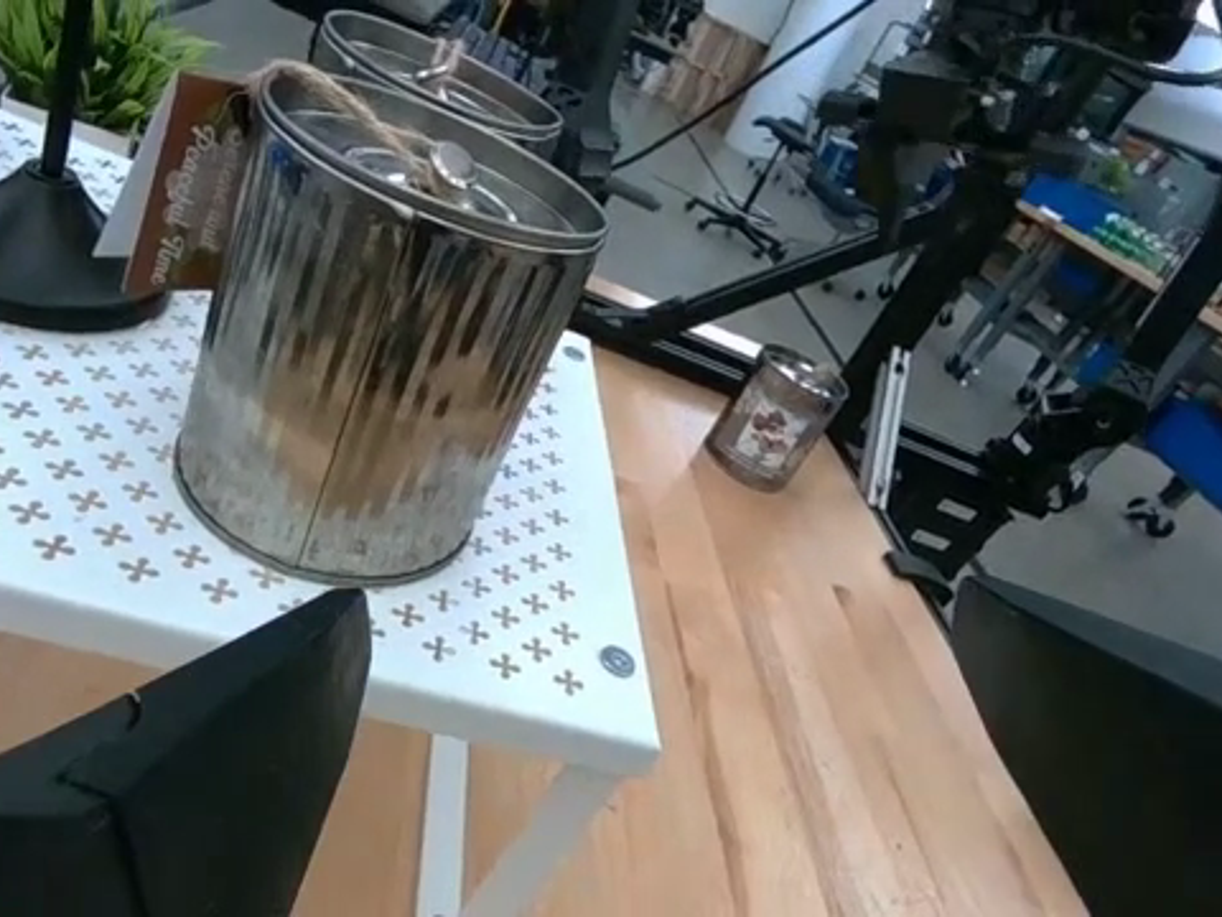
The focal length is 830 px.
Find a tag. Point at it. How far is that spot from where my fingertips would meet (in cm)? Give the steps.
Where the fingertips would meet: at (656, 612), depth ≈ 11.0 cm
Tag: at (169, 227), depth ≈ 17.6 cm
Forward = object depth - fingertip depth = 17.6 - 11.0 = 6.6 cm
Right of the fingertips ≈ -9.8 cm
Down from the fingertips ≈ -7.1 cm
Straight-line distance = √(forward² + right² + down²) = √(6.6² + (-9.8)² + (-7.1)²) = 13.8 cm
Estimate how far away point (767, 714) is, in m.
0.437
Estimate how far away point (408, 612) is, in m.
0.191
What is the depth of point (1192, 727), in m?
0.070
